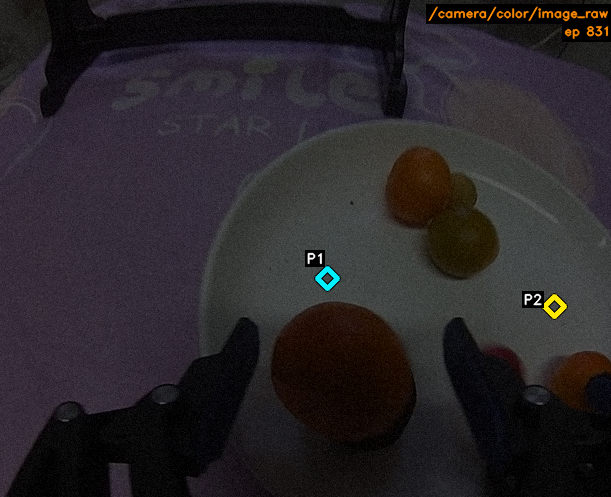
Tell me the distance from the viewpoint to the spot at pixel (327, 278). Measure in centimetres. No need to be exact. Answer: 19 centimeters
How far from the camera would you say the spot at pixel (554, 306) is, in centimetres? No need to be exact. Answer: 18 centimeters
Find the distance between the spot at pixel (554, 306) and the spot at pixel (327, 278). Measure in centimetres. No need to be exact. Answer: 14 centimeters
